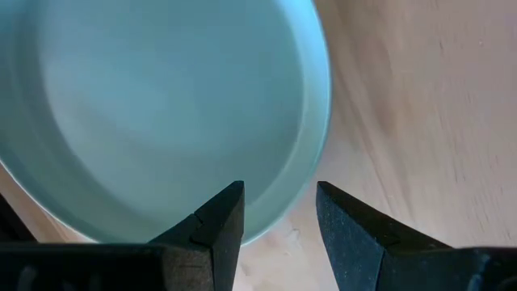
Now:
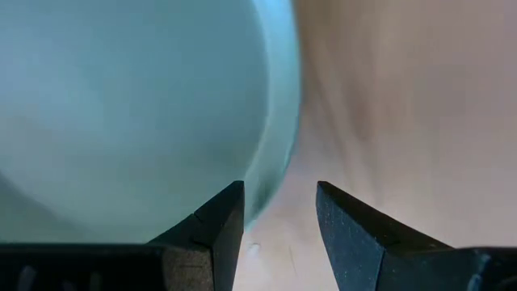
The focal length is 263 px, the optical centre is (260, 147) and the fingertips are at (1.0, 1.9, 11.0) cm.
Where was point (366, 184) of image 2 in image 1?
[394, 178]
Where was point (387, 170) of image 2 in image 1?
[413, 164]
